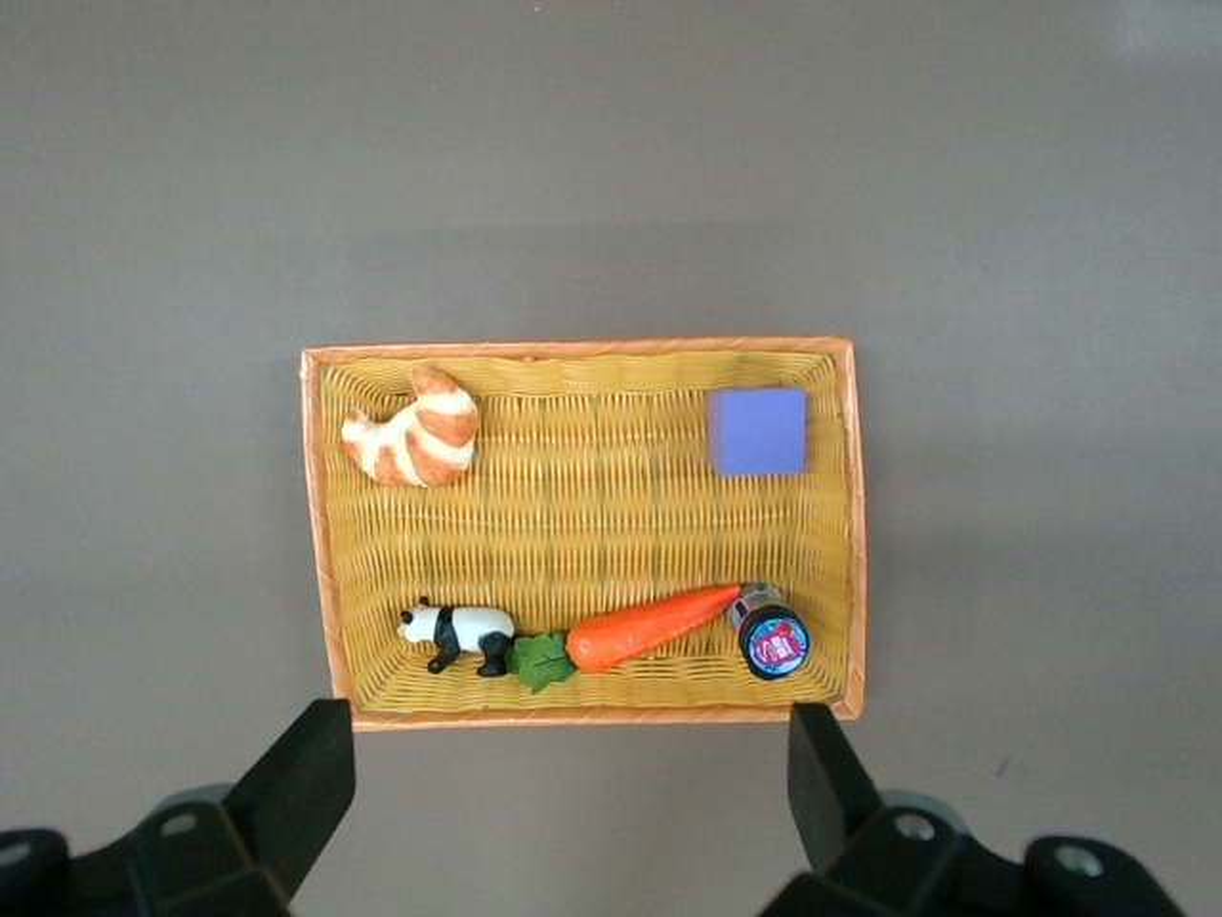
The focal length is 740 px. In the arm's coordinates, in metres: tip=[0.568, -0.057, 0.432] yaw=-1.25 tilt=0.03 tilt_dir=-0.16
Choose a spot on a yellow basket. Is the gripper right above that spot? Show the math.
Yellow basket: at (592, 507)
Spot straight below the gripper: (598, 510)
Error right in the image ≈ -0.004 m
Error up in the image ≈ 0.003 m
Image right, in the arm's axes = (cos(yaw), sin(yaw)) = (cos(-1.25), sin(-1.25)) = (0.315, -0.949)
Image up, in the arm's axes = (-sin(yaw), cos(yaw)) = (0.949, 0.315)
Move = error right * image right + error up * image up = -0.004 * (0.315, -0.949) + 0.003 * (0.949, 0.315) = (0.002, 0.005) m
Target = tip + move = (0.568, -0.057) + (0.002, 0.005) = (0.570, -0.052) m
Length of the move = sqrt(0.002^2 + 0.005^2) = 0.005 m
Lined up (within 0.02 m)? 0.005 < 0.02, so yes
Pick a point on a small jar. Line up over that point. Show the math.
Small jar: at (774, 640)
Spot straight below the gripper: (598, 510)
Error right in the image ≈ 0.122 m
Error up in the image ≈ -0.085 m
Image right, in the arm's axes = (cos(yaw), sin(yaw)) = (cos(-1.25), sin(-1.25)) = (0.315, -0.949)
Image up, in the arm's axes = (-sin(yaw), cos(yaw)) = (0.949, 0.315)
Move = error right * image right + error up * image up = 0.122 * (0.315, -0.949) + (-0.085) * (0.949, 0.315) = (-0.042, -0.143) m
Target = tip + move = (0.568, -0.057) + (-0.042, -0.143) = (0.526, -0.200) m
Length of the move = sqrt((-0.042)^2 + (-0.143)^2) = 0.149 m
Already lined up (within 0.02 m)? 0.149 >= 0.02, so no
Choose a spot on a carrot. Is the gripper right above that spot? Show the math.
Carrot: at (604, 640)
Spot straight below the gripper: (598, 510)
Error right in the image ≈ 0.002 m
Error up in the image ≈ -0.098 m
Image right, in the arm's axes = (cos(yaw), sin(yaw)) = (cos(-1.25), sin(-1.25)) = (0.315, -0.949)
Image up, in the arm's axes = (-sin(yaw), cos(yaw)) = (0.949, 0.315)
Move = error right * image right + error up * image up = 0.002 * (0.315, -0.949) + (-0.098) * (0.949, 0.315) = (-0.092, -0.033) m
Target = tip + move = (0.568, -0.057) + (-0.092, -0.033) = (0.476, -0.090) m
Length of the move = sqrt((-0.092)^2 + (-0.033)^2) = 0.098 m
Lined up (within 0.02 m)? 0.098 >= 0.02, so no
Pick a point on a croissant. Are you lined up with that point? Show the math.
Croissant: at (422, 447)
Spot straight below the gripper: (598, 510)
Error right in the image ≈ -0.126 m
Error up in the image ≈ 0.055 m
Image right, in the arm's axes = (cos(yaw), sin(yaw)) = (cos(-1.25), sin(-1.25)) = (0.315, -0.949)
Image up, in the arm's axes = (-sin(yaw), cos(yaw)) = (0.949, 0.315)
Move = error right * image right + error up * image up = -0.126 * (0.315, -0.949) + 0.055 * (0.949, 0.315) = (0.013, 0.137) m
Target = tip + move = (0.568, -0.057) + (0.013, 0.137) = (0.581, 0.080) m
Length of the move = sqrt(0.013^2 + 0.137^2) = 0.138 m
Lined up (within 0.02 m)? 0.138 >= 0.02, so no
